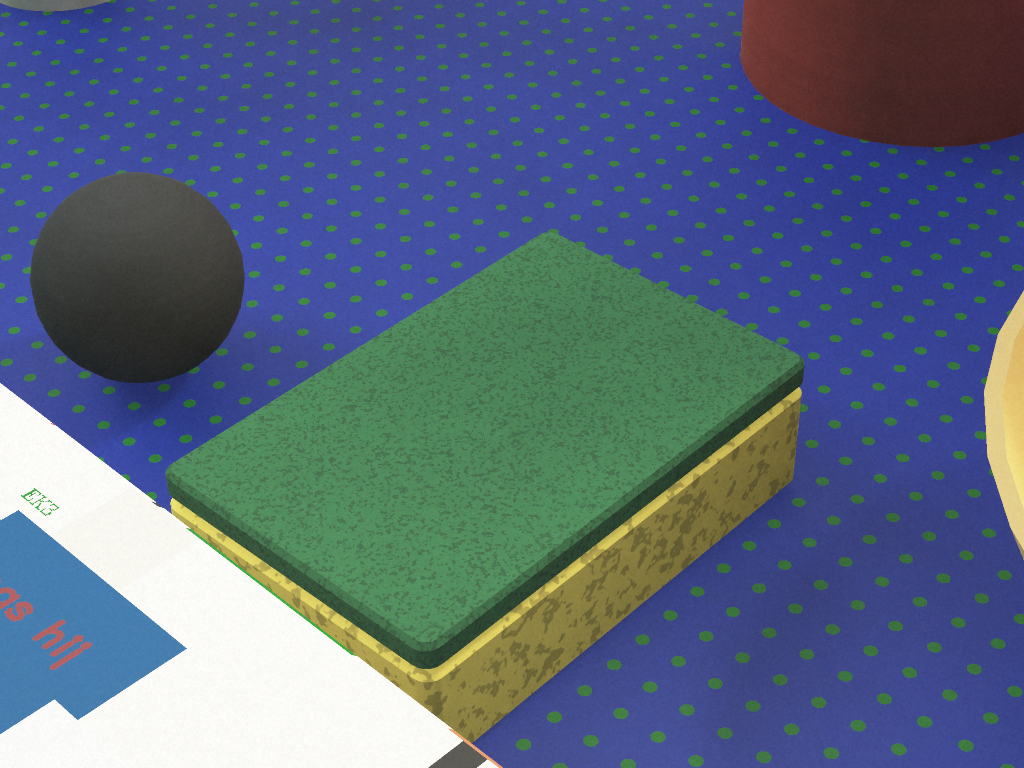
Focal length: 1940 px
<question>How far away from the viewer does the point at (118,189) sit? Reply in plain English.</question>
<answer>Approximately 385 mm.</answer>
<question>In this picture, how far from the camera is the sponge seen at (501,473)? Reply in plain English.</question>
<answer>It's about 335 mm away.</answer>
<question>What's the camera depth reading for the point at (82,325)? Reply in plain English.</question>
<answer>Roughly 381 mm from the viewpoint.</answer>
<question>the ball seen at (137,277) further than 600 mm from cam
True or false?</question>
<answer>false</answer>
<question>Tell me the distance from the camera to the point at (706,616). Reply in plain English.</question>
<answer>The point at (706,616) sits about 350 mm away.</answer>
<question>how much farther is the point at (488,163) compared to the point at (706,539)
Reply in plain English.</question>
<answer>About 113 mm further away.</answer>
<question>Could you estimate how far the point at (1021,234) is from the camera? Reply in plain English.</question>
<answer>Approximately 445 mm.</answer>
